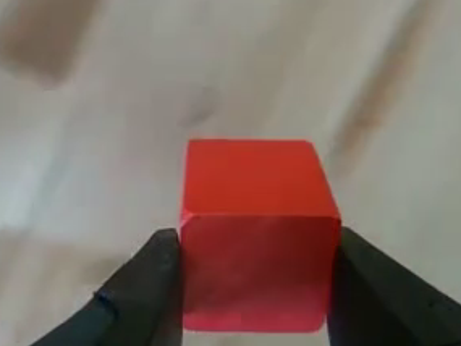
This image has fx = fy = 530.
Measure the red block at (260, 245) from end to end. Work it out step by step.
Actual span: about 3.8 cm
Endpoints: (260, 139), (260, 332)
Span in the image = 332 - 139 = 193 px
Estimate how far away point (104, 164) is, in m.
0.13
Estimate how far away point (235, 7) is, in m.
0.13
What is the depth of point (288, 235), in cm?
9.1
